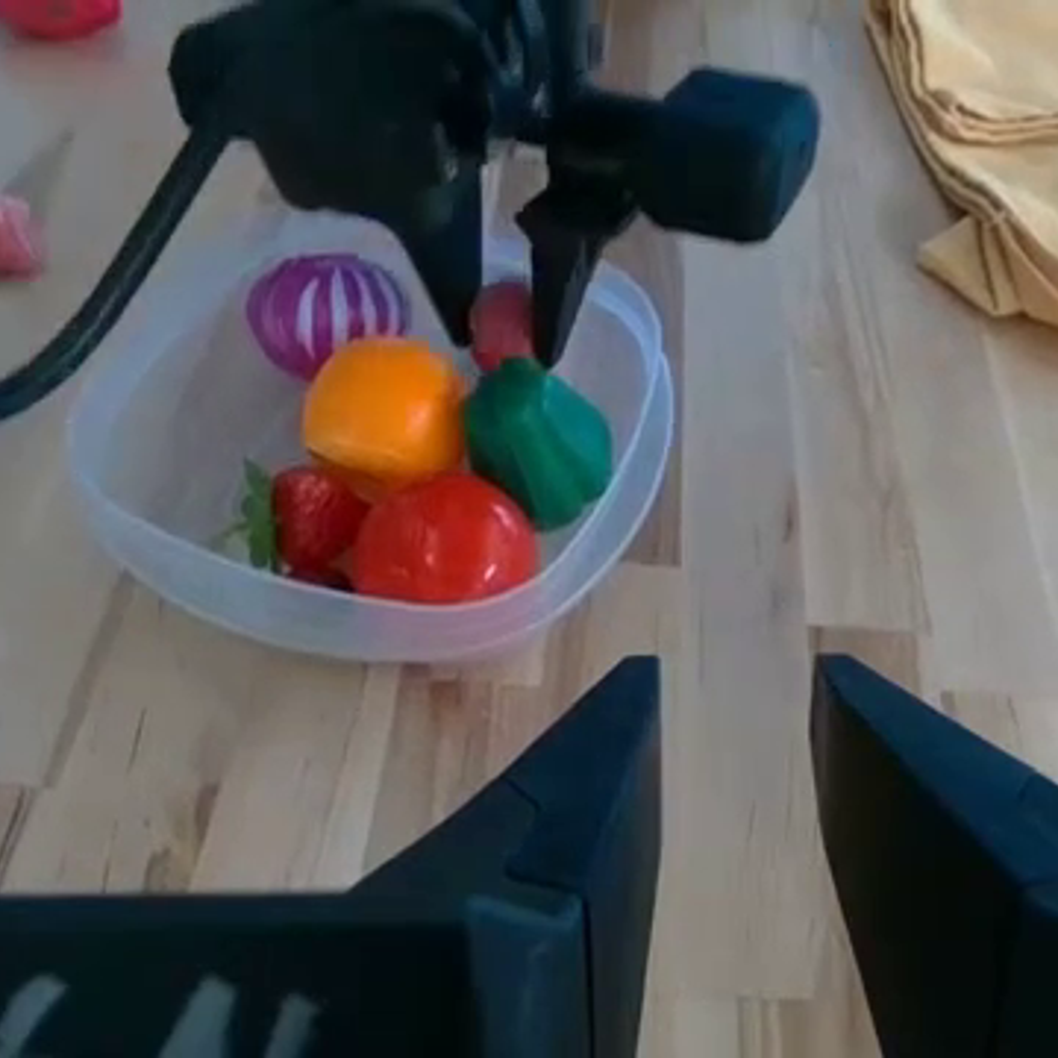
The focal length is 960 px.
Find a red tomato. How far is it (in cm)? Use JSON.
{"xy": [448, 539], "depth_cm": 27.7}
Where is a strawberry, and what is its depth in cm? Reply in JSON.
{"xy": [304, 512], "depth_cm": 29.3}
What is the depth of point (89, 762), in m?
0.27
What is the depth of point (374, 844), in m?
0.27
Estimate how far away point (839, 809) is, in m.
0.09
